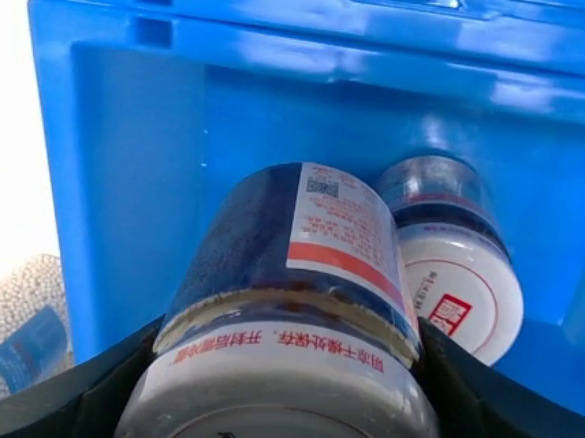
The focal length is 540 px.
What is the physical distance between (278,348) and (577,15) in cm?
20.3

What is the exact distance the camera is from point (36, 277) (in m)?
0.31

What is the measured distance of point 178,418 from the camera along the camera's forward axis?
0.09 metres

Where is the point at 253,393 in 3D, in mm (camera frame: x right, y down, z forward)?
(-7, 29, 88)

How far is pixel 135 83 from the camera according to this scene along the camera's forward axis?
0.644 ft

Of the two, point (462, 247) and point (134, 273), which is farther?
point (134, 273)

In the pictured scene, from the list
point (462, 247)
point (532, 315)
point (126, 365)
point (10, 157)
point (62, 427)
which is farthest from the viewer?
point (10, 157)

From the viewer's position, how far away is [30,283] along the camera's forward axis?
0.31 metres

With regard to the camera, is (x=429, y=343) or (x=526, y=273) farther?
(x=526, y=273)

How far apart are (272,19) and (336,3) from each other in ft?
0.06

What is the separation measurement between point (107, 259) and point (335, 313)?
12.3 centimetres

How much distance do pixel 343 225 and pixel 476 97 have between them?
0.166ft

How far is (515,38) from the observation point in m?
0.14

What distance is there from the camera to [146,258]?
0.23 metres

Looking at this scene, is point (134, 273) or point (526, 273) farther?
point (526, 273)

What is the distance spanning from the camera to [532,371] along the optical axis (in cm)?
24.8

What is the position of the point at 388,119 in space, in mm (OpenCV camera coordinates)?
(46, -47, 257)

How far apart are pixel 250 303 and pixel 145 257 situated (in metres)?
0.14

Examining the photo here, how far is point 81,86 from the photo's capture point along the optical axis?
0.17 m

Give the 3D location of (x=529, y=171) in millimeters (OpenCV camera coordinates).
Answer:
(113, -23, 253)

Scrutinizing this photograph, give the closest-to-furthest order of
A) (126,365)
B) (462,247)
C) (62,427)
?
(62,427)
(126,365)
(462,247)

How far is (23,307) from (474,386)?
26.6 cm

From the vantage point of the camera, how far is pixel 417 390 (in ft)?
0.31
